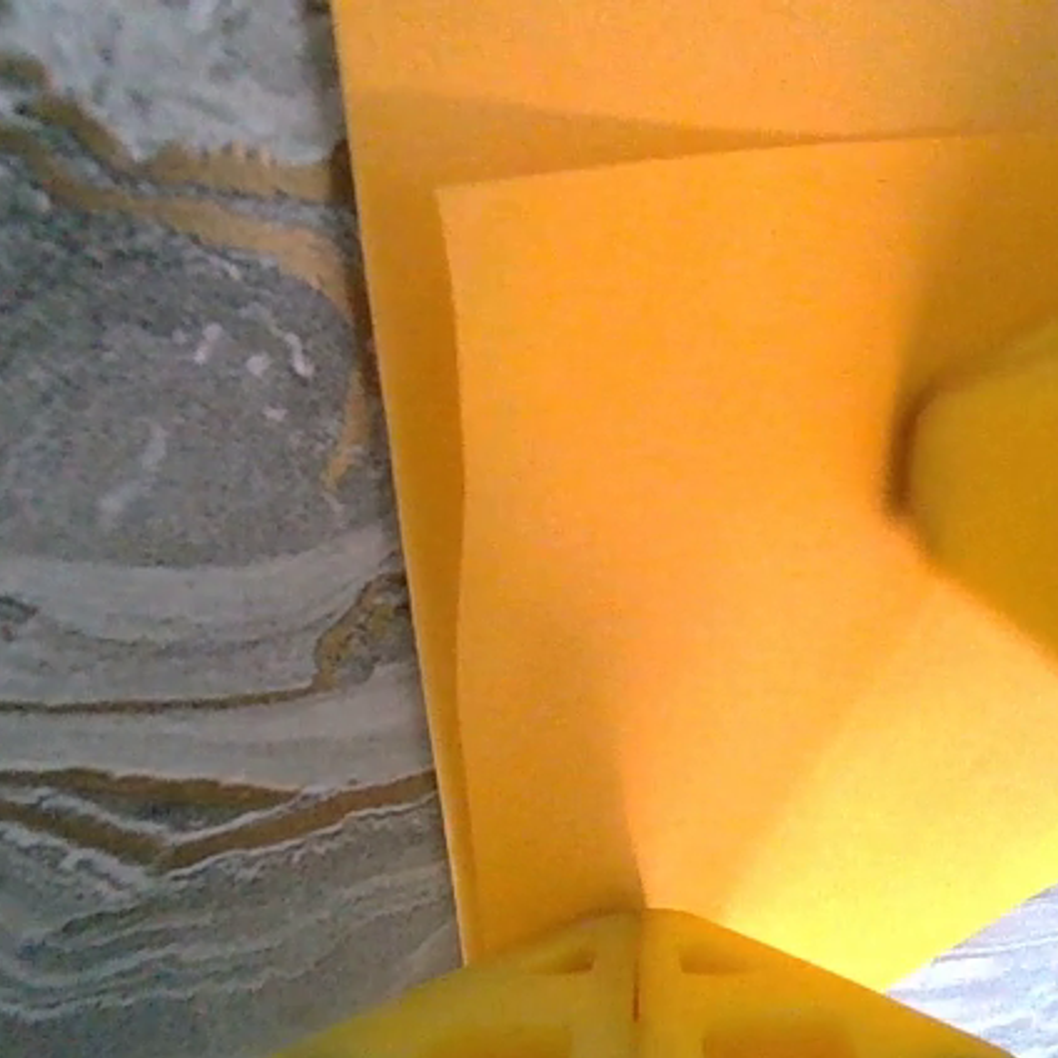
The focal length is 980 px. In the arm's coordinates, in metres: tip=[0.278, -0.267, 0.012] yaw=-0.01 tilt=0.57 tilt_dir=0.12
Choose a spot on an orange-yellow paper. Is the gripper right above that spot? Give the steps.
Orange-yellow paper: at (727, 712)
Spot straight below the gripper: (623, 964)
Gap right in the image ≈ 0.009 m
Gap up in the image ≈ 0.026 m
Image right, in the arm's axes = (cos(yaw), sin(yaw)) = (cos(-0.01), sin(-0.01)) = (1.000, -0.010)
Image up, in the arm's axes = (-sin(yaw), cos(yaw)) = (0.010, 1.000)
Move = gap right * image right + gap up * image up = 0.009 * (1.000, -0.010) + 0.026 * (0.010, 1.000) = (0.009, 0.026) m
Target = tip + move = (0.278, -0.267) + (0.009, 0.026) = (0.287, -0.241) m
Distance to move = sqrt(0.009^2 + 0.026^2) = 0.028 m
Lined up (within 0.02 m)? 0.028 >= 0.02, so no
